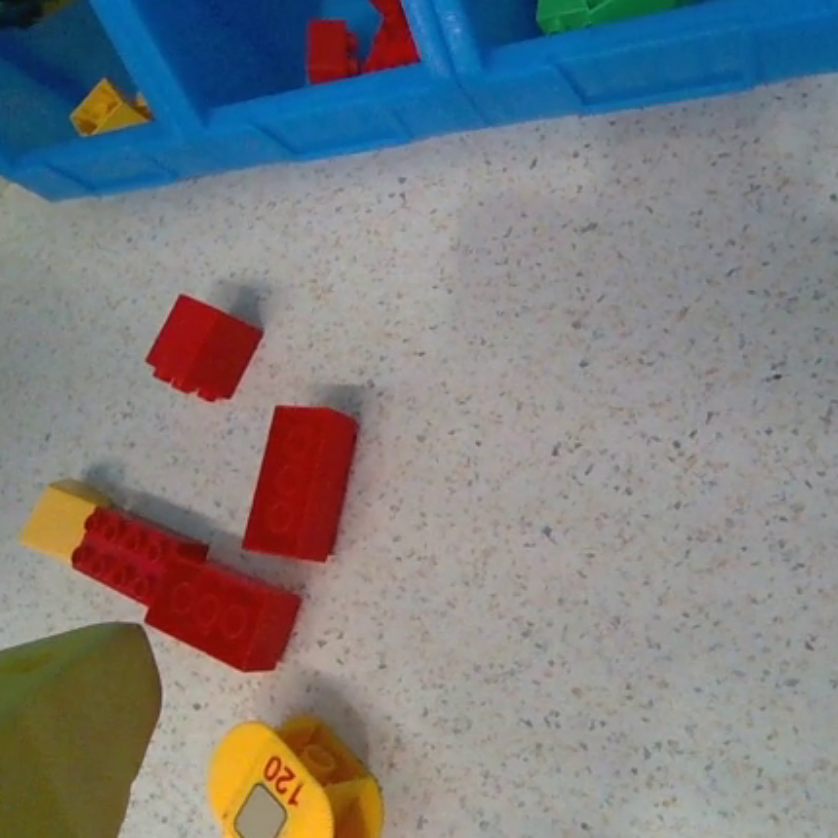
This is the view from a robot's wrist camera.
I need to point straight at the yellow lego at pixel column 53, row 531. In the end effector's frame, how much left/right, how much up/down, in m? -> 0.232 m left and 0.159 m down
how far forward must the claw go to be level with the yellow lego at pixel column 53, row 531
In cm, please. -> 23.0 cm
